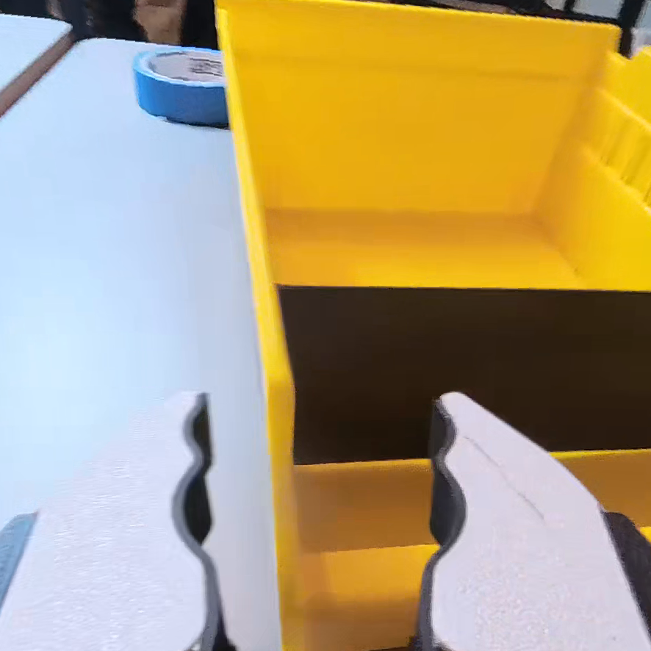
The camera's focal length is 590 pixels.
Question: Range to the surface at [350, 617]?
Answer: Roughly 4.8 inches.

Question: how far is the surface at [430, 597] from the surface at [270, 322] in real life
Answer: Roughly 2.6 inches.

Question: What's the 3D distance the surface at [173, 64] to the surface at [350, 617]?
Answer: Roughly 19.3 inches.

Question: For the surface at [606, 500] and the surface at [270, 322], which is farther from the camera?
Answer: The surface at [606, 500].

